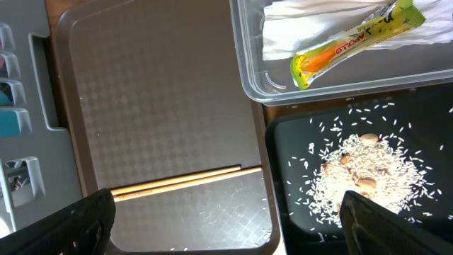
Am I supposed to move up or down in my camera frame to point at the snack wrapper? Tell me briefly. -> Up, as the camera sees it.
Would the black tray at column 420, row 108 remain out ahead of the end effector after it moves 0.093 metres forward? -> yes
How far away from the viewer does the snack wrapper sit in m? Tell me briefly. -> It's 0.226 metres away.
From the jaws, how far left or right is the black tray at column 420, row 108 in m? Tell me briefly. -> Just about 0.220 metres right.
